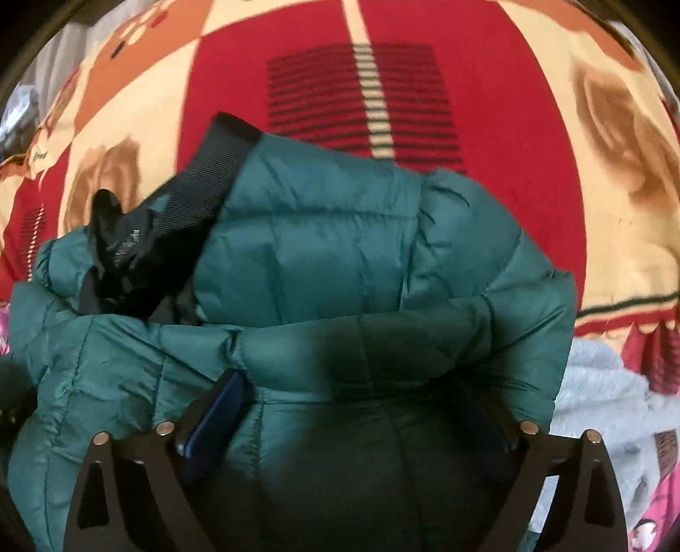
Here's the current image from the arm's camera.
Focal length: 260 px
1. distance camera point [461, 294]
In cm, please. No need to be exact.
About 10 cm from the camera.
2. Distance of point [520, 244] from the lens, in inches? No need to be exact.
Estimated at 4 in.
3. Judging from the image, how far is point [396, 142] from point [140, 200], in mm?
Somewhere around 188 mm.
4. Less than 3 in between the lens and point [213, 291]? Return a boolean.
false
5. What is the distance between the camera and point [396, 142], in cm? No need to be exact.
Depth: 12 cm.
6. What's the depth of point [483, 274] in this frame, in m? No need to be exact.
Roughly 0.10 m.
